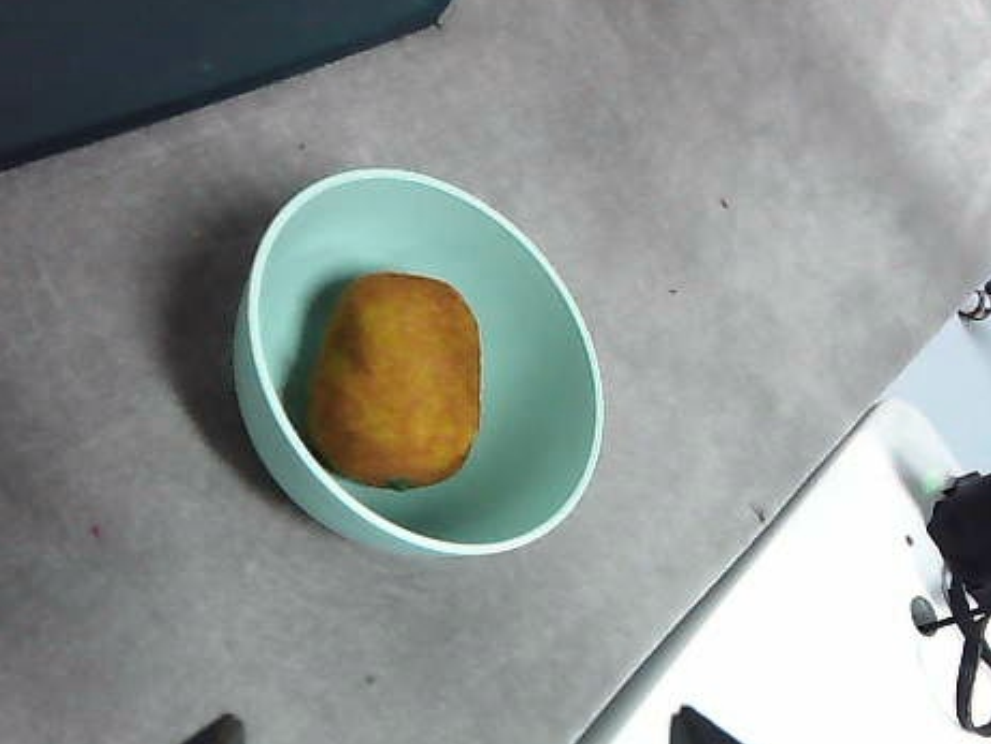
### Is the width of the brownish-orange fruit above 0.08 m?
no

### Given the teal-green bowl and the grey desk, return the one farther from the camera.
Between the teal-green bowl and the grey desk, the greater distance from the camera belongs to the teal-green bowl.

### Estimate how far from the lens the brownish-orange fruit is. No need to be exact.
The distance from the camera to the brownish-orange fruit is 0.29 m.

